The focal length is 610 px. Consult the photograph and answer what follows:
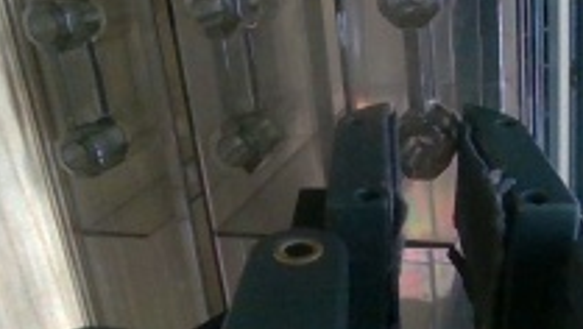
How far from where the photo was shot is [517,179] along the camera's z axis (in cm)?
7.7

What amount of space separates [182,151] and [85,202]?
0.03m

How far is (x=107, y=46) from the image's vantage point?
0.12 m

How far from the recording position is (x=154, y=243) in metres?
0.14

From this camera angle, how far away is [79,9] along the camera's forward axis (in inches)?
4.61

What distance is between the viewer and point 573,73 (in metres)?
1.24

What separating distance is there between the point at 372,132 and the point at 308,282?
0.110 ft

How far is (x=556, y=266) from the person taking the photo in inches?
2.91

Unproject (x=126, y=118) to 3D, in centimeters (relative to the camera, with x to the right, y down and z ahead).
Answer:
(-3.3, -1.0, 12.7)

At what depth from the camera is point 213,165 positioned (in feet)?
0.40

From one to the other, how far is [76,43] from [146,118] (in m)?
0.02

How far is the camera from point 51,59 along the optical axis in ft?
0.39

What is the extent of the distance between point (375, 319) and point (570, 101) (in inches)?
52.08

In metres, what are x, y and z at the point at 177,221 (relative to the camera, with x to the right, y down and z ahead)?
(-0.024, 0.012, 0.135)

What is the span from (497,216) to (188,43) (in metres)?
0.07

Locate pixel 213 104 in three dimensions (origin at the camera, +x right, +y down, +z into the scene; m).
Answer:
(-0.015, -0.012, 0.120)

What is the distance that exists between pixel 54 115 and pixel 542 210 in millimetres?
96

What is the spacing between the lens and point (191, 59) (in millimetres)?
118
